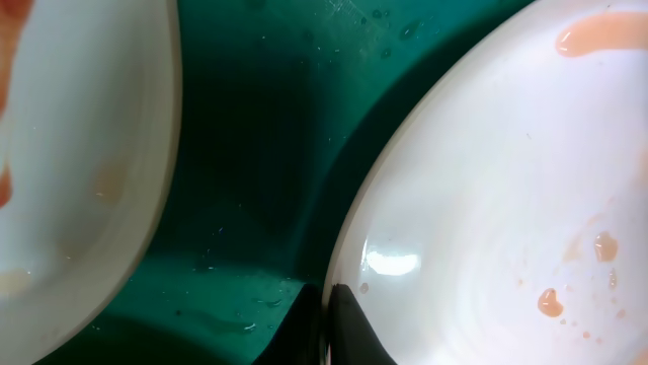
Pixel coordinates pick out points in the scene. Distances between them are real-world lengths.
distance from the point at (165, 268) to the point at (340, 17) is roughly 0.09m
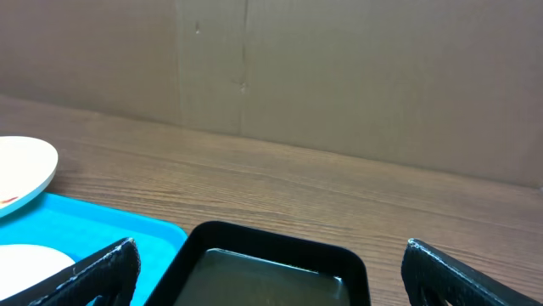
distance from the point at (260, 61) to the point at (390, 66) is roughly 0.25m
